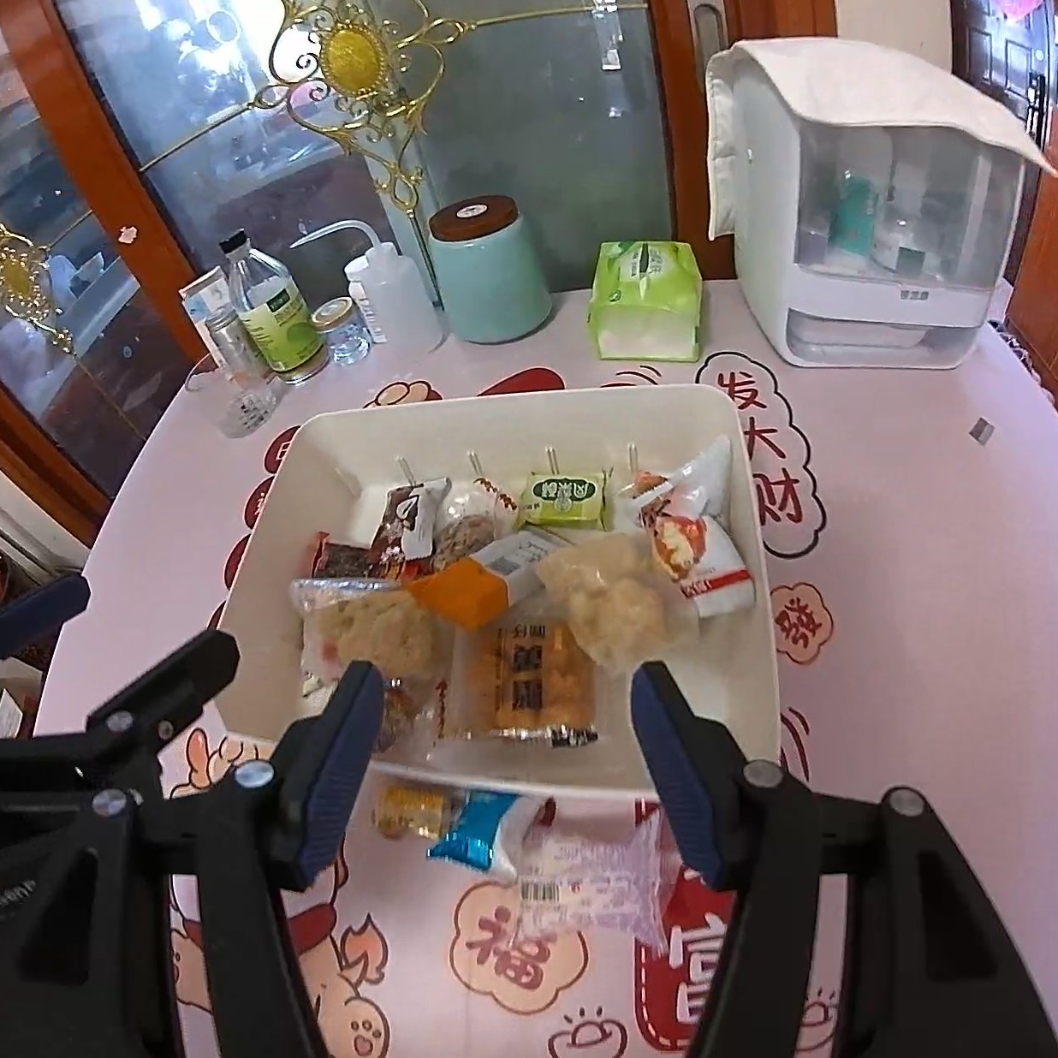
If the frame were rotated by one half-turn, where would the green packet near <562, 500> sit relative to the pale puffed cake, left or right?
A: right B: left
B: left
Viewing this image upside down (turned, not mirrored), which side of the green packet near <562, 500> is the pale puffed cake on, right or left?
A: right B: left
A: right
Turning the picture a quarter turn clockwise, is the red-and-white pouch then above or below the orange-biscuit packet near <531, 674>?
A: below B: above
A: below
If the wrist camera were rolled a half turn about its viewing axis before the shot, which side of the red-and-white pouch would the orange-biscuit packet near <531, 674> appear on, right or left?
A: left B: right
B: right
